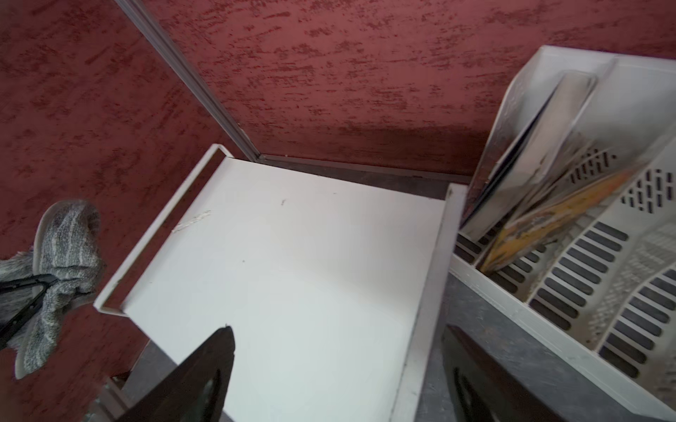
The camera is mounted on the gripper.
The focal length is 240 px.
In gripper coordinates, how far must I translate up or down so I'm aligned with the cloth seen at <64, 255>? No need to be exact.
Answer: 7cm down
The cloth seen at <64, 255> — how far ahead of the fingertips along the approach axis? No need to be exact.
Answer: 14cm
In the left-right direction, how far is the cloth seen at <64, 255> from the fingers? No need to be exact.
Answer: 30cm left
